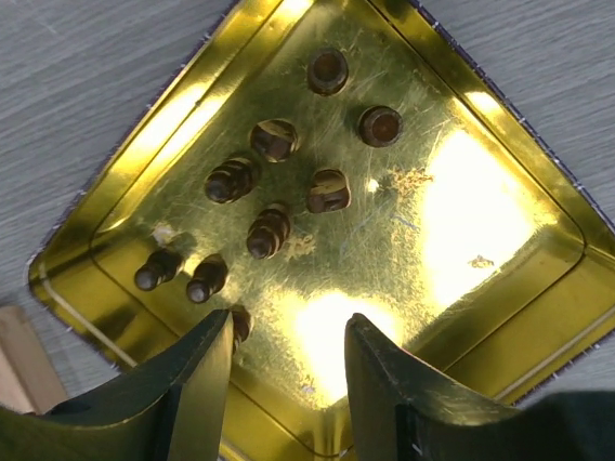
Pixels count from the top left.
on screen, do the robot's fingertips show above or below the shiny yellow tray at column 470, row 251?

below

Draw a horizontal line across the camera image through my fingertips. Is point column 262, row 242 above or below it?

above

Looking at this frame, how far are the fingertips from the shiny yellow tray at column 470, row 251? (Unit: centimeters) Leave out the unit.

10.5

